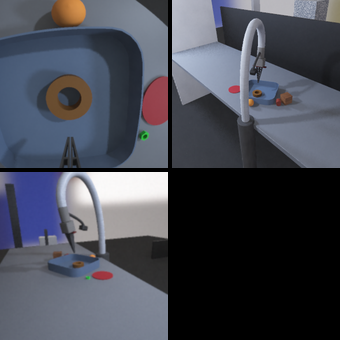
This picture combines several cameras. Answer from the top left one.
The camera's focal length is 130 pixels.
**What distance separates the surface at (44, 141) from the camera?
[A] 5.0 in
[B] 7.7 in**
B

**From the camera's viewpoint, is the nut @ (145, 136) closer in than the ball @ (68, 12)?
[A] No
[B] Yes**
A

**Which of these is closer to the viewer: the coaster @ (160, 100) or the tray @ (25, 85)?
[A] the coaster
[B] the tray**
B

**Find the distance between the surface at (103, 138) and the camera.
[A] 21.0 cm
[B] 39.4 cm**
A

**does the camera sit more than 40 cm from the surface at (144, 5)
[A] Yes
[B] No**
A

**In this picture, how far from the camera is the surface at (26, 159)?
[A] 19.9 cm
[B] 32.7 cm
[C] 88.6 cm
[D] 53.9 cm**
A

